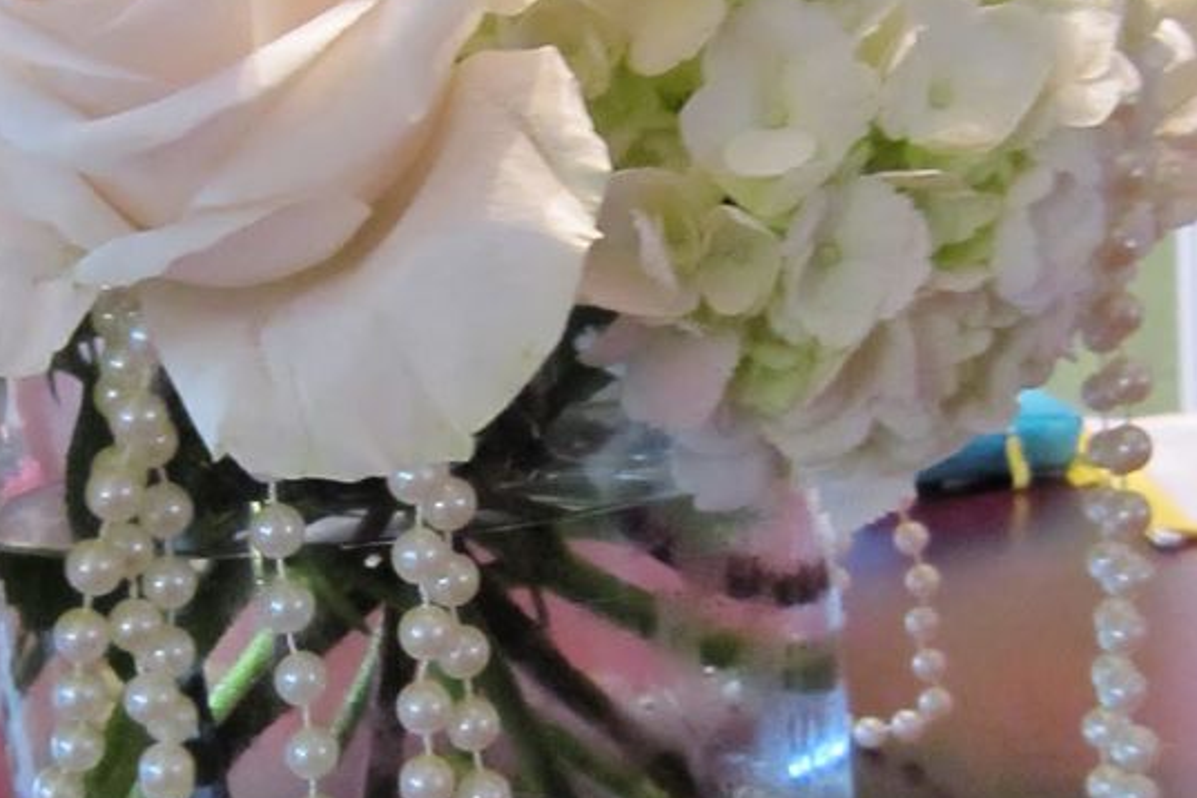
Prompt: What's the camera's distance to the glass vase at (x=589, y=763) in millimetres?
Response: about 405 mm

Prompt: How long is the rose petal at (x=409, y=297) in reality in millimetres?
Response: about 58 mm

